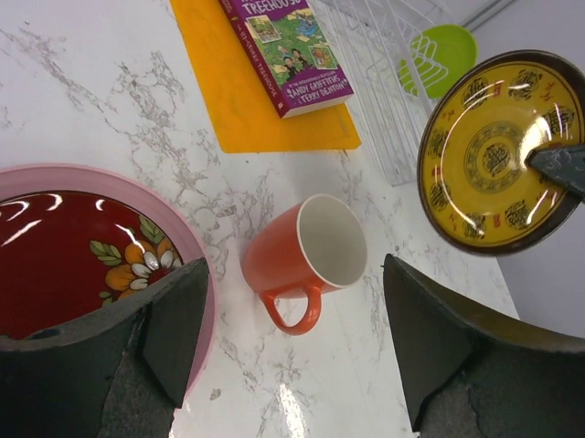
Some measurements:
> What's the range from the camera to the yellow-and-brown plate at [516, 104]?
The yellow-and-brown plate at [516, 104] lies at roughly 0.263 m from the camera.
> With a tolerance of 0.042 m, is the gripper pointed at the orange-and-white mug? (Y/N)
N
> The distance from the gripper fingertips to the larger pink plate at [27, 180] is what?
The gap between the jaw tips and the larger pink plate at [27, 180] is about 0.209 m.
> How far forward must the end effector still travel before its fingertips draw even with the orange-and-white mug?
The approach depth from the fingertips to the orange-and-white mug is about 0.074 m.
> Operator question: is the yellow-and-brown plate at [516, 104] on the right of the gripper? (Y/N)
Y
